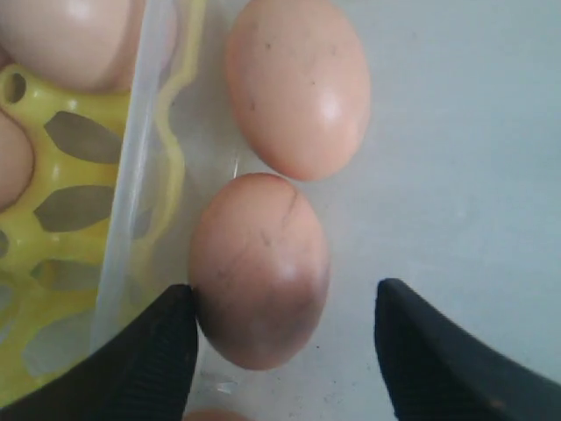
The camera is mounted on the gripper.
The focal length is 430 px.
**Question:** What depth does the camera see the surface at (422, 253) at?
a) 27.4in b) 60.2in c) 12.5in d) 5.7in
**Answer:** d

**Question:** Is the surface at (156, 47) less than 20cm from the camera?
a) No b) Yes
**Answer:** b

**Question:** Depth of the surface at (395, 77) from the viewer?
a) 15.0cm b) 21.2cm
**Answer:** a

